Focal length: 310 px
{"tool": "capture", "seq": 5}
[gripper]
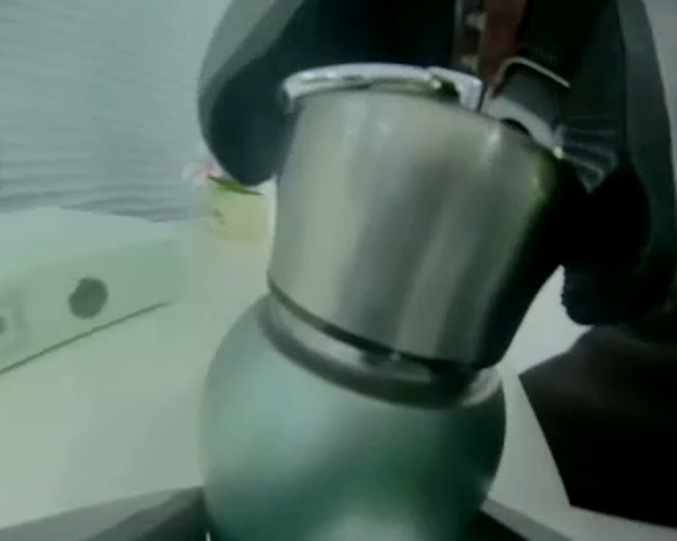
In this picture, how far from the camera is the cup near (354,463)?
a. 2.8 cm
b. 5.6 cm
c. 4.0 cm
c.
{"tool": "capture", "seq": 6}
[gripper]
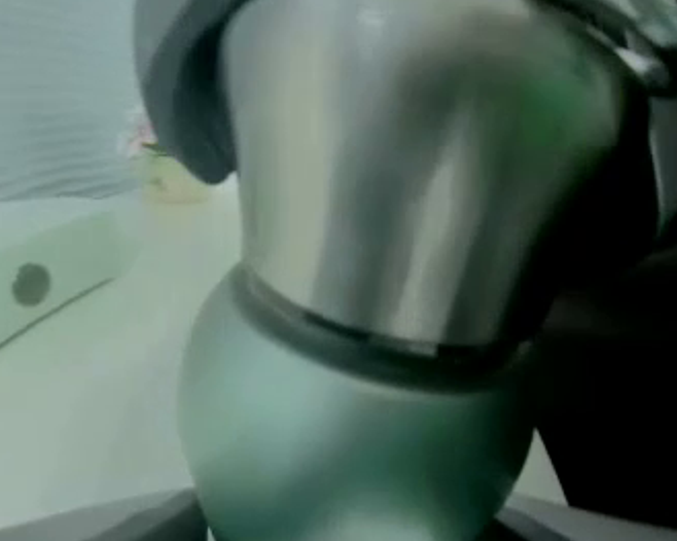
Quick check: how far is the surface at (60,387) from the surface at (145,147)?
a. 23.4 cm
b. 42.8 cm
b.
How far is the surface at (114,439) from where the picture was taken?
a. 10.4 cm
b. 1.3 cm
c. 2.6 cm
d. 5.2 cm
a.
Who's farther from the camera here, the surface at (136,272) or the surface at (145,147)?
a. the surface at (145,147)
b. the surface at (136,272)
a.
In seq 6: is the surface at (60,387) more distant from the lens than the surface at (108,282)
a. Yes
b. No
b.
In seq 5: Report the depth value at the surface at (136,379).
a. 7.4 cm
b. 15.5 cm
b.
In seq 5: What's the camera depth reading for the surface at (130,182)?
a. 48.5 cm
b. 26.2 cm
a.
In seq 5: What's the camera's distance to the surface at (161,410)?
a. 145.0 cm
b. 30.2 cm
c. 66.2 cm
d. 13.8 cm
d.
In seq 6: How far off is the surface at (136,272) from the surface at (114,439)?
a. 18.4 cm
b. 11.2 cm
a.
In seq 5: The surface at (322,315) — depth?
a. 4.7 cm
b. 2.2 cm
a.
